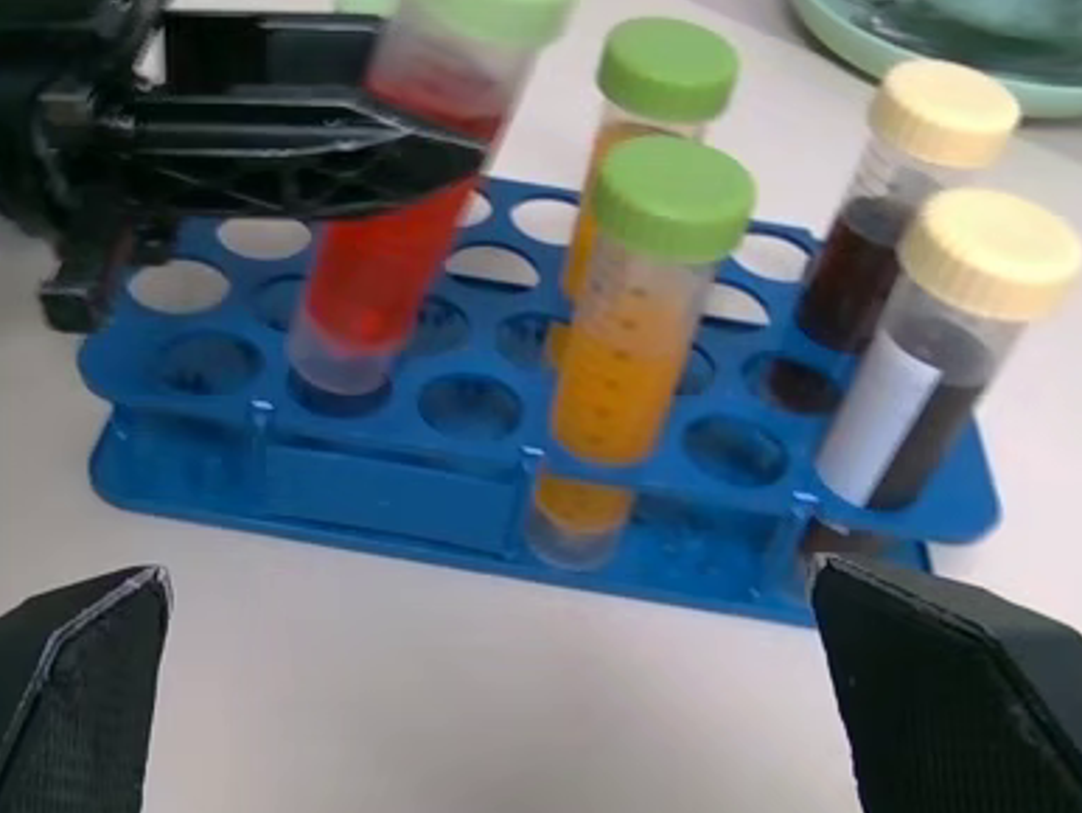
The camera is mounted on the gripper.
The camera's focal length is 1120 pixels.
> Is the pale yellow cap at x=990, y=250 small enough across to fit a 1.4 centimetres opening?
No.
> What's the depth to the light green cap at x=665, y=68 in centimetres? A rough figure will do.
27
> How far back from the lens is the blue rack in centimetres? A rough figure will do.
28
